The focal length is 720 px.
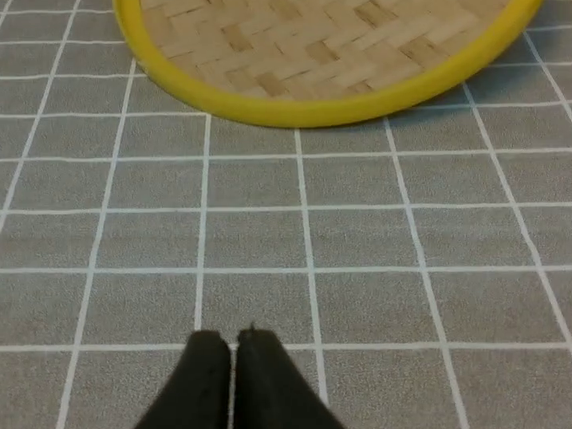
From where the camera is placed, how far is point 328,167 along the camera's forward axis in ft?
1.20

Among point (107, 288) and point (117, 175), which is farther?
point (117, 175)

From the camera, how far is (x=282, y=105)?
0.38 metres

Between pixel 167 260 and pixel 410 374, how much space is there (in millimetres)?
113

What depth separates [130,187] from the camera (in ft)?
1.15

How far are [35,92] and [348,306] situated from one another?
23.2 centimetres

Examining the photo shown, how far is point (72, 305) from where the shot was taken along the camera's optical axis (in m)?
0.29

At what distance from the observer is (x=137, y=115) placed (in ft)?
1.30

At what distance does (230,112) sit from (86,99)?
0.09 meters

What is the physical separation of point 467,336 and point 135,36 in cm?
27.0

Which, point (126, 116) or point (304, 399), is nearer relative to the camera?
point (304, 399)

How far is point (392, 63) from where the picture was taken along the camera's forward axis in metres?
0.40

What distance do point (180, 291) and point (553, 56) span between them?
0.27 metres

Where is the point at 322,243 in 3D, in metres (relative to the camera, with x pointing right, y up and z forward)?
(0.016, -0.013, 0.326)

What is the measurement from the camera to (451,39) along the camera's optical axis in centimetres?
40.2

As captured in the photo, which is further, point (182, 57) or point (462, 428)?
point (182, 57)

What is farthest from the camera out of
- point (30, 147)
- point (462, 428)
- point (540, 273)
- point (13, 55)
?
point (13, 55)

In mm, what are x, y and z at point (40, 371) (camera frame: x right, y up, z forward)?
(-94, -61, 271)

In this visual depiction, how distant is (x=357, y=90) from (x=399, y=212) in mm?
83

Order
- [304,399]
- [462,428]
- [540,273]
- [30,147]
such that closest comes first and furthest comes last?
[304,399] < [462,428] < [540,273] < [30,147]

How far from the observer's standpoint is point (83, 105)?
0.40 metres

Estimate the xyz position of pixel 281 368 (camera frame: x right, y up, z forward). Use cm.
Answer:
(-0.1, -2.1, 10.1)

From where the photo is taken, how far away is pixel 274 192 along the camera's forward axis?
0.35 metres
